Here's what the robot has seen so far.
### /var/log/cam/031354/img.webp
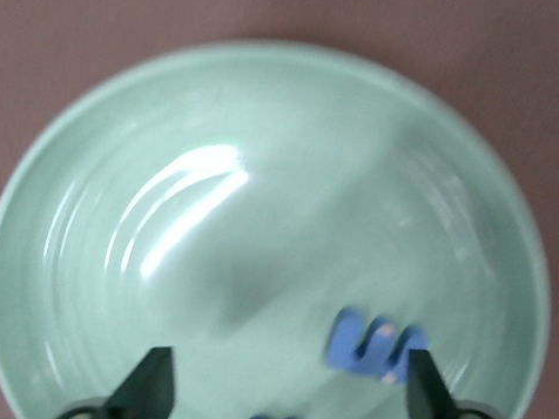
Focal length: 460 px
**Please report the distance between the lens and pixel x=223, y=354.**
19.2 centimetres

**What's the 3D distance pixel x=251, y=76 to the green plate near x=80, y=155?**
6.7 centimetres

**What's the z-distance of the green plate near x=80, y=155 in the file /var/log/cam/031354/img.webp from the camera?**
16.4 centimetres

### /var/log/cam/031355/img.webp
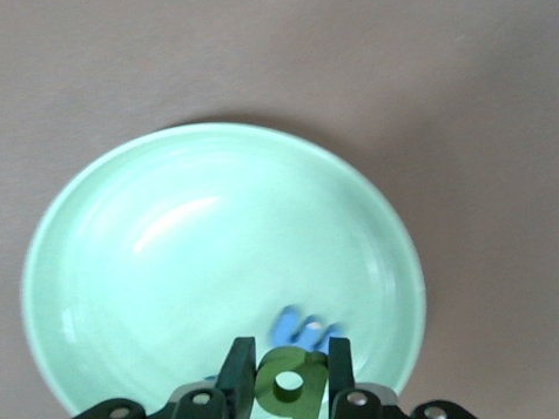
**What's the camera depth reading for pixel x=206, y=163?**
23.1 centimetres

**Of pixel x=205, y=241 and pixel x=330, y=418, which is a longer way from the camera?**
Pixel x=205, y=241

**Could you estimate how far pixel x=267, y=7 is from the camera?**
21.6 centimetres

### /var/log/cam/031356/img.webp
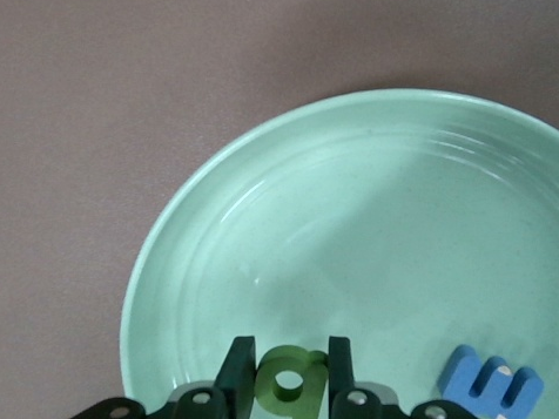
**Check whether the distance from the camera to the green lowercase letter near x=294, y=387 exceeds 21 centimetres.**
No

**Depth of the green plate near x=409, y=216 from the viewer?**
17.1 centimetres

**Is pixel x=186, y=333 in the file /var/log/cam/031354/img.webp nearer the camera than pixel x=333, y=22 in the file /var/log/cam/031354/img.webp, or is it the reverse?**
Pixel x=333, y=22 in the file /var/log/cam/031354/img.webp

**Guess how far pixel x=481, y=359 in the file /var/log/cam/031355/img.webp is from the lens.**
26.2 centimetres

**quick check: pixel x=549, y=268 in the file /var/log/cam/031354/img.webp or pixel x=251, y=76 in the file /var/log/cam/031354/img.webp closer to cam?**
Pixel x=251, y=76 in the file /var/log/cam/031354/img.webp

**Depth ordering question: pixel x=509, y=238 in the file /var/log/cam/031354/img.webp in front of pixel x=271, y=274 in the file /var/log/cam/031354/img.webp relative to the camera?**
Yes

